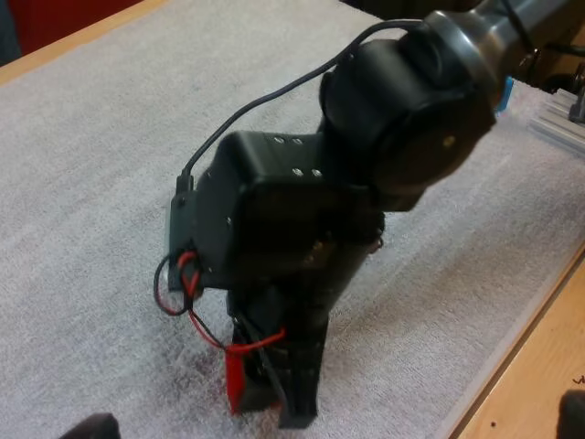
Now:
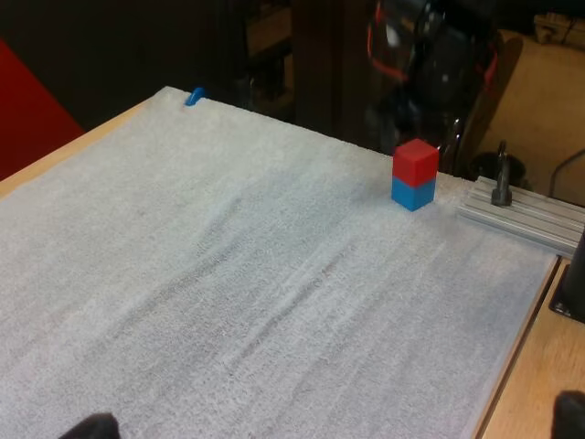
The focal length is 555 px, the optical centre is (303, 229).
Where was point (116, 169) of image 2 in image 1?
[174, 40]
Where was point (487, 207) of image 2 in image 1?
[563, 122]
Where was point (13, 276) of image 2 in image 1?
[66, 136]
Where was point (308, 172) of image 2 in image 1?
hidden
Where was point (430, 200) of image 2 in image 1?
[503, 109]
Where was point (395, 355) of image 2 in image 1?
[440, 261]
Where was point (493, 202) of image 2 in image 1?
[570, 118]
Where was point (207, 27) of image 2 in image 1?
out of view
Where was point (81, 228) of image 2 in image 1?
[136, 96]
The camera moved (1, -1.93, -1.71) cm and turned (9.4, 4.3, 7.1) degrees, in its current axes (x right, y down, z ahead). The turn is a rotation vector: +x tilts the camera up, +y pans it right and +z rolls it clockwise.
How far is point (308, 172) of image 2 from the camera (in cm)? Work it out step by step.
Match in image 1: hidden, so can't triangulate
Depth ≈ 81.2 cm
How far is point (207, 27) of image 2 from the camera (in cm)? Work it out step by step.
Match in image 1: out of view, so can't triangulate
Depth ≈ 141.1 cm
